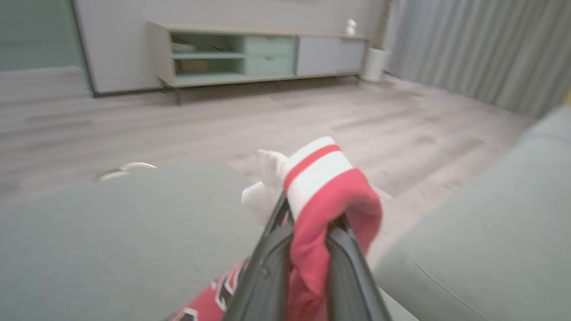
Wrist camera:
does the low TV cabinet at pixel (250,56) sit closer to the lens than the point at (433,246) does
No
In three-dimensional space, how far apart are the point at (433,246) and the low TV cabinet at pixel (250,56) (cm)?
192.8
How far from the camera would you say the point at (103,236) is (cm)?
39.6
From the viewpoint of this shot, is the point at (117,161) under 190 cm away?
Yes
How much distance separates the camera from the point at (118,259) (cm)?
35.9
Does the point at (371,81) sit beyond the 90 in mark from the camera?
Yes
